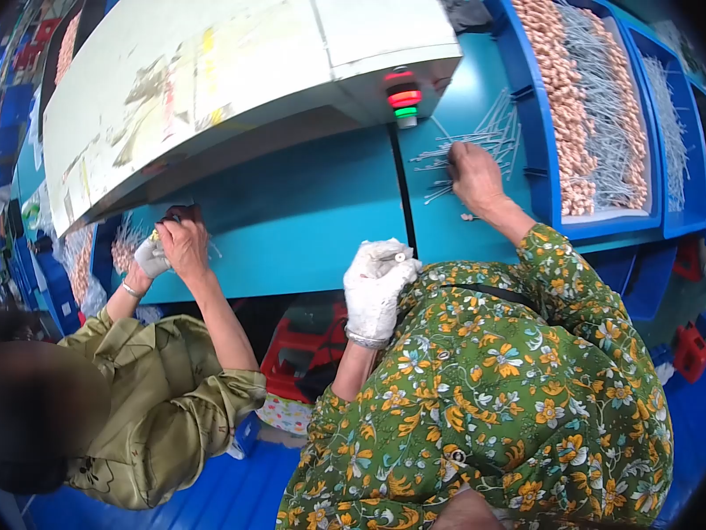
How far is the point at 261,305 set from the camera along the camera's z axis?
826mm

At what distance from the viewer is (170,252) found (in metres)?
0.378

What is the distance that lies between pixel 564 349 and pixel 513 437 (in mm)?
106

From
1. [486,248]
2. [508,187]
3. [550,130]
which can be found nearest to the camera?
[550,130]

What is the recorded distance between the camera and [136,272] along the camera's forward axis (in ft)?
1.383

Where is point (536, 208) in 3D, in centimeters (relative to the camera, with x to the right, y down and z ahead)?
(32.6, -10.0, 39.5)

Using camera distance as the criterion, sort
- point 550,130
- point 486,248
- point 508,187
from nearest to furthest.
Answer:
point 550,130 < point 508,187 < point 486,248

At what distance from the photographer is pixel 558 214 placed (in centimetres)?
29.9

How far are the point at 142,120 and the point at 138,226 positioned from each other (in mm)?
523

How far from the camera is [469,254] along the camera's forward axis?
453mm

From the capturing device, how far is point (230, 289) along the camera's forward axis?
556 millimetres

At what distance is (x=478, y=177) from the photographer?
0.330 metres

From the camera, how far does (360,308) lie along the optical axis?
0.300 metres

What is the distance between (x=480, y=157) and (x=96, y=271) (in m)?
0.962

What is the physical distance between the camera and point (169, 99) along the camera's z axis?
0.545 ft

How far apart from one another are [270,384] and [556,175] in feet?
3.869

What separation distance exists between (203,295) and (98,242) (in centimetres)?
45.1

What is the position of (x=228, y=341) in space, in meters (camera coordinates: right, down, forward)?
(-0.214, 0.132, 0.422)

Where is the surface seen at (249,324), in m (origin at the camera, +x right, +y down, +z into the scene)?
(-0.344, 0.198, 0.845)

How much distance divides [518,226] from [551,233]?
0.159ft

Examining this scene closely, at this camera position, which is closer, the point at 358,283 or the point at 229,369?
the point at 358,283

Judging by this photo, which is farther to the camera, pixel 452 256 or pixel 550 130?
pixel 452 256

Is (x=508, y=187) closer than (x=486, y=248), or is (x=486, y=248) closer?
(x=508, y=187)
